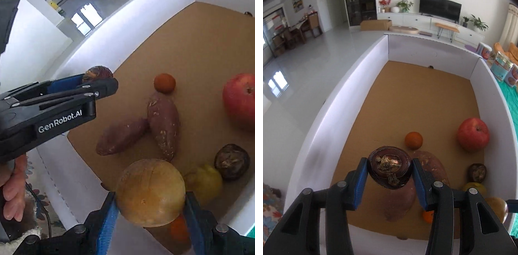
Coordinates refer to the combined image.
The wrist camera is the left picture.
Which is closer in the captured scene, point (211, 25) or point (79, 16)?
point (211, 25)

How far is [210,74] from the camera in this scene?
0.227 meters

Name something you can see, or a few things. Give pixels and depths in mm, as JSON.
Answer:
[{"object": "round yellow-brown fruit", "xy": [147, 181], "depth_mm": 97}, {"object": "yellow fruit", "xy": [205, 182], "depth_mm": 141}, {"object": "red apple", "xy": [248, 101], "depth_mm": 141}]

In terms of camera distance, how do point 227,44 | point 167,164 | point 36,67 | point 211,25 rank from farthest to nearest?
point 36,67
point 211,25
point 227,44
point 167,164

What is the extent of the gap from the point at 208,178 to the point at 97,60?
25.7 centimetres

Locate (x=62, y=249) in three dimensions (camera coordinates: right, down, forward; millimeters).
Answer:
(-31, 52, 58)

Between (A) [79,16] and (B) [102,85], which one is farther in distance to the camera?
(A) [79,16]

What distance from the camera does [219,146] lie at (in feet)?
0.606

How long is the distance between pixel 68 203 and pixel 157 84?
0.191 metres

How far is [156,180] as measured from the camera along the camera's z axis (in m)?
0.096

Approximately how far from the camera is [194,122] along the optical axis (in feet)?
0.695

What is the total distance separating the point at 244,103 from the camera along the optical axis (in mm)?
144

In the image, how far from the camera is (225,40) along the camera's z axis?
236 millimetres

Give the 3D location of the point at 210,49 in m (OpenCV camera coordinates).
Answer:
(0.134, -0.138, 0.242)

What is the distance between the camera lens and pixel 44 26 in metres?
1.420

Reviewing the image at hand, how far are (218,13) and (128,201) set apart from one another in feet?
1.278

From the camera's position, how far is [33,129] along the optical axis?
0.286 feet

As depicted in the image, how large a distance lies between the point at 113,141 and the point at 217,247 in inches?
7.16
